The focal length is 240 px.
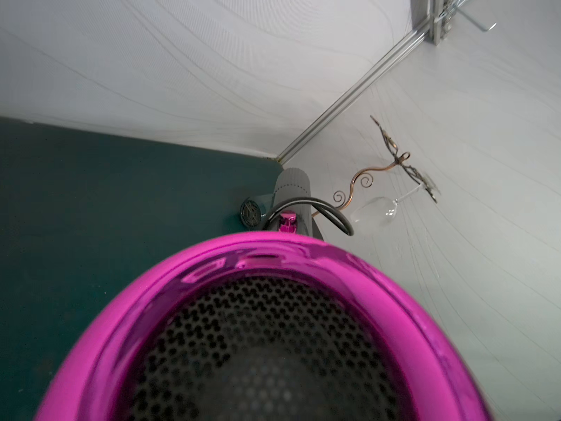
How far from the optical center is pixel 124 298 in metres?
0.066

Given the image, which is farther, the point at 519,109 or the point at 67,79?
the point at 519,109

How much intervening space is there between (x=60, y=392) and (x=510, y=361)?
3.102 feet

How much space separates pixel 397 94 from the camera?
2.402ft

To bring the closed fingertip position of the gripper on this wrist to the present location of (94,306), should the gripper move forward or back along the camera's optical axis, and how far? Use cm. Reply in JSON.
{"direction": "forward", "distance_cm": 17.0}

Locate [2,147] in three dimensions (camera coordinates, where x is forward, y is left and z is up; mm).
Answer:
(268, 350, 74)

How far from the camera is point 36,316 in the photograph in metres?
0.227

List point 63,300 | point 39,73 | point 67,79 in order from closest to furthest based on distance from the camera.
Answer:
point 63,300
point 39,73
point 67,79

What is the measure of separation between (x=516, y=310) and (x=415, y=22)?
0.743m

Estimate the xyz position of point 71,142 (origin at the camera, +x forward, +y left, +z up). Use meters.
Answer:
(0.337, 0.322, 0.098)

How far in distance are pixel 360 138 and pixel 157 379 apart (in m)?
0.830

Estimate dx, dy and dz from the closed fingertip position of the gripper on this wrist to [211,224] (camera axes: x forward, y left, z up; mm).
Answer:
(373, 134, 23)

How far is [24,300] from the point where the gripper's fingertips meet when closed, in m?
0.288

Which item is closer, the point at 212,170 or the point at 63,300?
the point at 63,300

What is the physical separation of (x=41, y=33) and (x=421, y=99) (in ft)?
2.707

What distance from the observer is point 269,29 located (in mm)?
414

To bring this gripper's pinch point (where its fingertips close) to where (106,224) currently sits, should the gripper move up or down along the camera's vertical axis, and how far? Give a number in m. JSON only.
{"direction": "up", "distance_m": 0.030}

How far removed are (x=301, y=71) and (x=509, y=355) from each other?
86.0 centimetres

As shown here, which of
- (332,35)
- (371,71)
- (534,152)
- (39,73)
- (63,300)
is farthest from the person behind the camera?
(371,71)

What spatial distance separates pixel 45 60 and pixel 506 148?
0.926 m

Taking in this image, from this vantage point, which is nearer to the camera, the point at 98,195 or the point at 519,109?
the point at 98,195

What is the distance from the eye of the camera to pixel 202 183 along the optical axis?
1.679 feet

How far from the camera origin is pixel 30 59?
25.6 cm

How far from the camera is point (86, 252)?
0.934ft

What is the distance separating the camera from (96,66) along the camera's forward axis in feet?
0.999

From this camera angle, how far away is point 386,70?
734mm

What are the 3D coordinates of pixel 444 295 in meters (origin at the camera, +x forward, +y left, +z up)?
(0.722, -0.466, -0.227)
